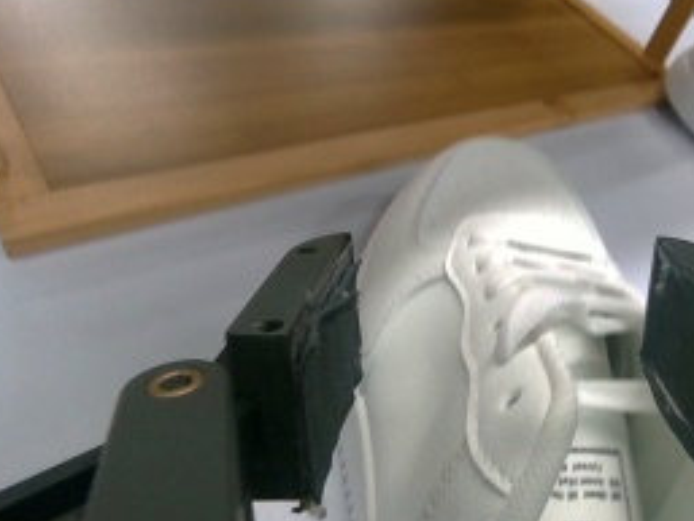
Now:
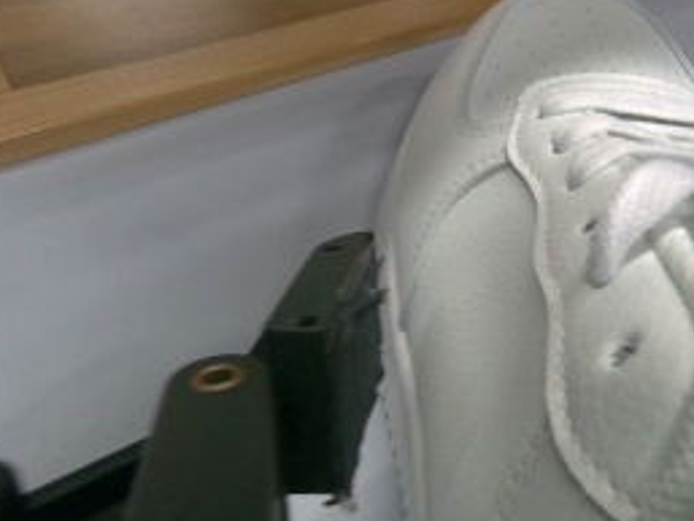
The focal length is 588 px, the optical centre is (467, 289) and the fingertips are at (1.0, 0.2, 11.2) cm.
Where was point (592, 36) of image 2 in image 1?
[512, 183]
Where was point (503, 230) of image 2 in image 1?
[440, 325]
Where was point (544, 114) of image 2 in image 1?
[472, 243]
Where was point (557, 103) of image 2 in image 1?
[482, 235]
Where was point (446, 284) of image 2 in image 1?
[397, 362]
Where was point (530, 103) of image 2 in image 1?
[463, 234]
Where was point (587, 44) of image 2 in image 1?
[507, 190]
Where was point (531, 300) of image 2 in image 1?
[458, 370]
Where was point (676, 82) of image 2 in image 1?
[569, 221]
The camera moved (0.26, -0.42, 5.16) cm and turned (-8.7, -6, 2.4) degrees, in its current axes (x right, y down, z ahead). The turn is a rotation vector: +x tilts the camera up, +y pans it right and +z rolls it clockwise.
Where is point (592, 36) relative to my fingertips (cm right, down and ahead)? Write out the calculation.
Same point in image 1: (512, 183)
Lens distortion: small
With the camera's turn undone = (512, 183) rotated by (8.7, 6, -2.4) degrees = (571, 82)
Shift in y = 82 − 36 = 46 px
Pixels from centre = 82 − 289 = -207 px
Depth = (focal length × move down − pixels from centre × move ahead) / shift = (588 × (-0.42) − (-207) × 5.16) / 46 = (-246.96 − (-1068.12)) / 46 = 821.16 / 46 = 17.9 cm
Right of the camera = (x − centre x) × depth / focal length = (592 − 467) × 17.9 / 588 = 3.8 cm
Down from the camera = (y − centre y) × depth / focal length = (36 − 289) × 17.9 / 588 = -7.7 cm
From the fingertips = (right, down, depth) − fingertips = (3.8, -7.7, 17.9) − (1.0, 0.2, 11.2) = (2.8, -7.9, 6.7) cm
Would the fingertips close on that exact spot? no
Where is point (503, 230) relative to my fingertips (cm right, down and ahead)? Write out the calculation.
Same point in image 1: (440, 325)
Lens distortion: small
With the camera's turn undone = (440, 325) rotated by (8.7, 6, -2.4) degrees = (501, 235)
Shift in y = 235 − 230 = 5 px, too small to triangulate
Estimated depth ≈ 10.5 cm
Right of the camera = (x − centre x) × depth / focal length = (503 − 467) × 10.5 / 588 = 0.6 cm
Down from the camera = (y − centre y) × depth / focal length = (230 − 289) × 10.5 / 588 = -1.1 cm
From the fingertips = (right, down, depth) − fingertips = (0.6, -1.1, 10.5) − (1.0, 0.2, 11.2) = (-0.4, -1.3, -0.7) cm
Would the fingertips close on that exact spot? maybe
